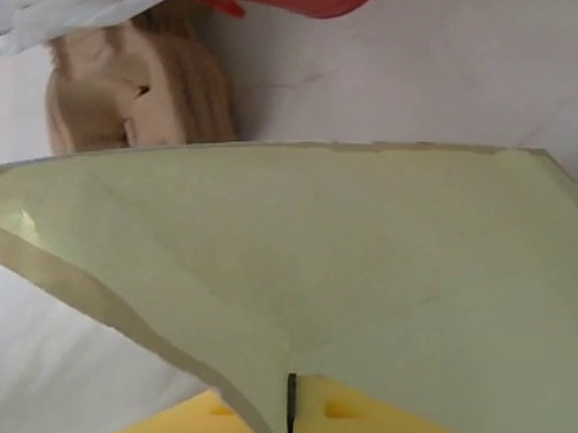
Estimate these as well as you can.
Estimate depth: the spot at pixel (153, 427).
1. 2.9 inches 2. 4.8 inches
1. 2.9 inches
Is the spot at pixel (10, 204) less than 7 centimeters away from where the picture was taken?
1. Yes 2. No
2. No
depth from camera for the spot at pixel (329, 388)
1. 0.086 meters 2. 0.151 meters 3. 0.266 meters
1. 0.086 meters
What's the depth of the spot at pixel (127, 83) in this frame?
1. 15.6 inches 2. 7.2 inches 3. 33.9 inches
1. 15.6 inches
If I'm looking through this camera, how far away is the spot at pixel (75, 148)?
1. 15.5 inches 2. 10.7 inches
1. 15.5 inches
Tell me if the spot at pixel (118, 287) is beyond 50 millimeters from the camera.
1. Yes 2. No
1. Yes
